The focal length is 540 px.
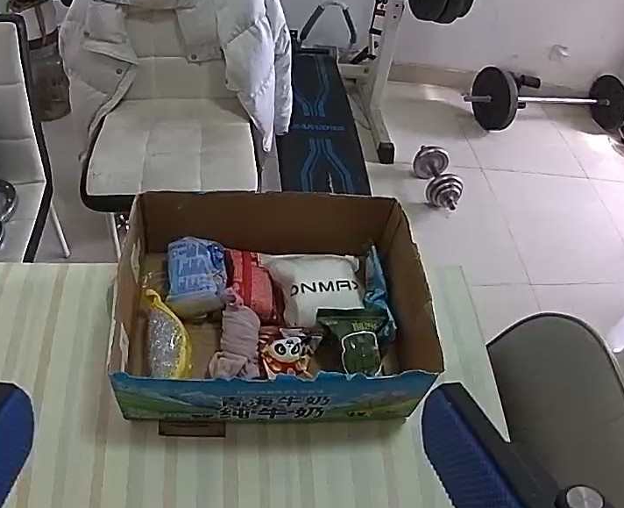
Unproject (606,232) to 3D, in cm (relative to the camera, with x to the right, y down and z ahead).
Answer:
(125.0, -7.5, 202.3)

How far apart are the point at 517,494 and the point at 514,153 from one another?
2.39 metres

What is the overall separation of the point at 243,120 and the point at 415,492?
112.6cm

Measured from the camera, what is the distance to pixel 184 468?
21.08 inches

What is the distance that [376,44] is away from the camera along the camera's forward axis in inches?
83.01

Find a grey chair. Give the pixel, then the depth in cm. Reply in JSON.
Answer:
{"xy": [569, 410], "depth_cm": 57.7}

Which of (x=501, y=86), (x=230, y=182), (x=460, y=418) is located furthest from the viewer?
(x=501, y=86)

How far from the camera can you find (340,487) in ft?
1.81

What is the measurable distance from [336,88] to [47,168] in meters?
1.17

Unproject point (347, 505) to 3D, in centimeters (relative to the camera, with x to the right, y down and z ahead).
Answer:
(4.7, 27.2, 54.0)

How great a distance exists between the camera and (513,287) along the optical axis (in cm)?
174.6

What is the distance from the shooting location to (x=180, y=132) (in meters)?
1.37

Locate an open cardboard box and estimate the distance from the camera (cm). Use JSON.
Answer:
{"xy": [271, 402], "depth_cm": 53.8}

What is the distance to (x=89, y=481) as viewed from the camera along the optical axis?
503 millimetres

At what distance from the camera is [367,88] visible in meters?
2.22

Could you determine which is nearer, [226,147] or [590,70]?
[226,147]

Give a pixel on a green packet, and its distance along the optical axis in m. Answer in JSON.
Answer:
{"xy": [360, 342], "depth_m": 0.602}

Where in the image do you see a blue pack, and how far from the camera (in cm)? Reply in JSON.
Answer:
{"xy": [194, 274], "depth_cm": 63.5}

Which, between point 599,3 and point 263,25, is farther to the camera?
point 599,3

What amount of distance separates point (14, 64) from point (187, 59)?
515 mm

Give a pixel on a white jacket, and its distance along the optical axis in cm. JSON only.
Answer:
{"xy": [245, 22], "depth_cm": 128.9}

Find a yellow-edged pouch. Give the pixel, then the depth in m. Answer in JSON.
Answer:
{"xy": [164, 342], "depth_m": 0.583}

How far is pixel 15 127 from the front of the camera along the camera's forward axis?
3.510 feet
